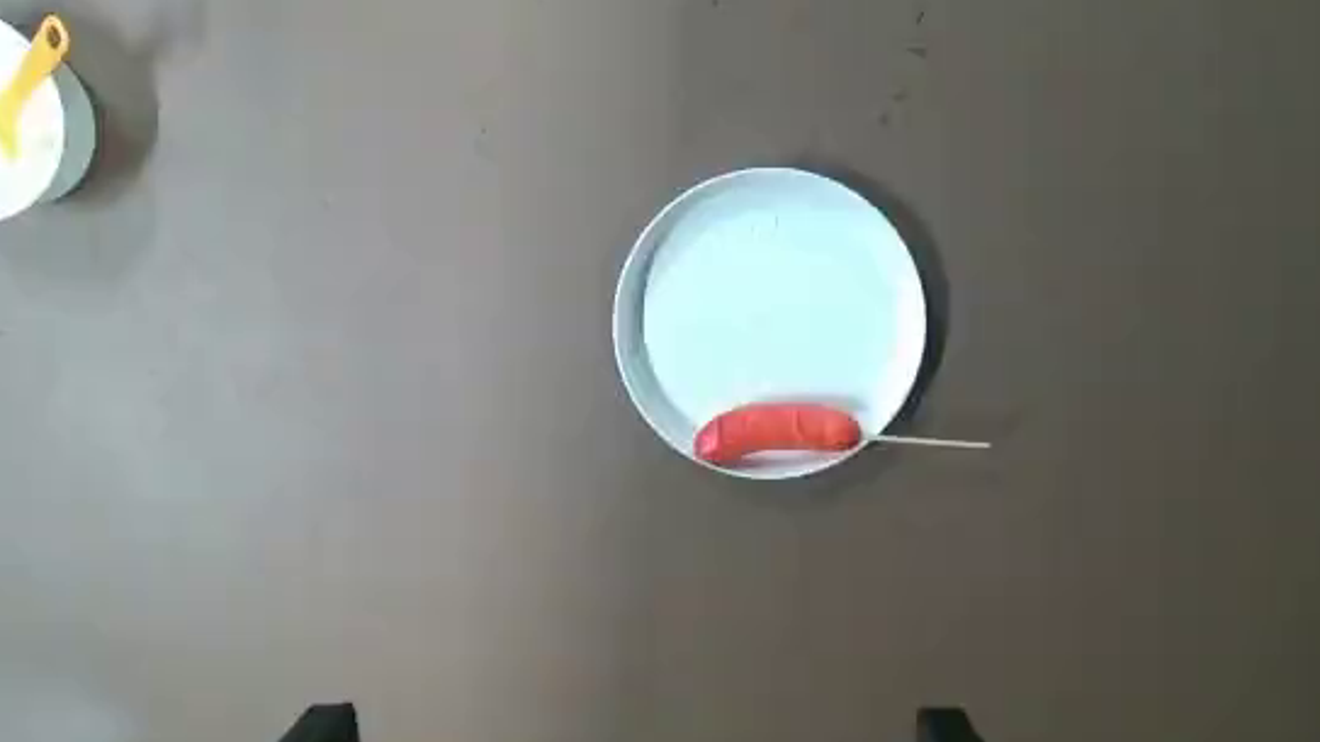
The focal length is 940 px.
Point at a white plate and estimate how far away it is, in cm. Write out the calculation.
Pixel: (769, 295)
Edge pixels: (614, 328), (920, 287)
Apparent size = √((920 - 614)² + (328 - 287)²) = 309 px
Real size ≈ 18.3 cm
Depth = focal length × real size / apparent size = 940 × 18.3 / 309 = 55.7 cm
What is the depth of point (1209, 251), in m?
0.550
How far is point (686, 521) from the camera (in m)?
0.597
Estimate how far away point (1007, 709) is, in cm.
60.7
